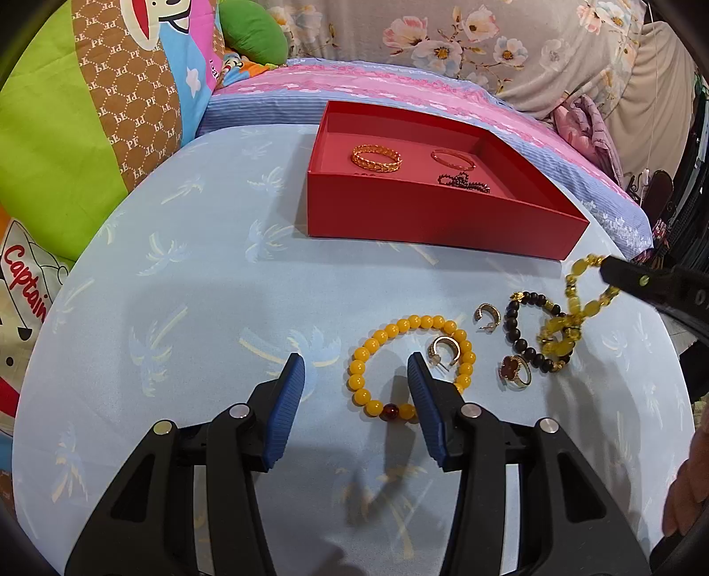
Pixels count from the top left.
the round pale-blue table near column 200, row 288 range from camera	5.7 inches
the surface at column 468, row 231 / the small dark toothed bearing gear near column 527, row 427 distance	not in frame
the red box near column 426, row 221 depth	6.9 inches
less depth (the surface at column 275, row 255 vs the surface at column 153, row 111)	the surface at column 275, row 255
